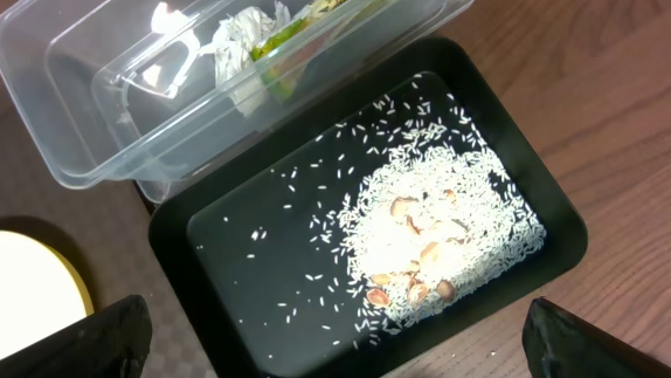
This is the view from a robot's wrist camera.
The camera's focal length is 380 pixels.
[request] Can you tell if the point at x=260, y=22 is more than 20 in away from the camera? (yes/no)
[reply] no
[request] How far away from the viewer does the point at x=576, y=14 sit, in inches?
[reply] approx. 12 in
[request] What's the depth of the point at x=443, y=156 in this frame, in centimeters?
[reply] approx. 30 cm
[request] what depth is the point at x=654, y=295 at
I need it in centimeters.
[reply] approx. 27 cm
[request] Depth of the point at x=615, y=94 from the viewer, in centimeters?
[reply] approx. 29 cm
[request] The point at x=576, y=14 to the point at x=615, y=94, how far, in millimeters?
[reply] approx. 70 mm
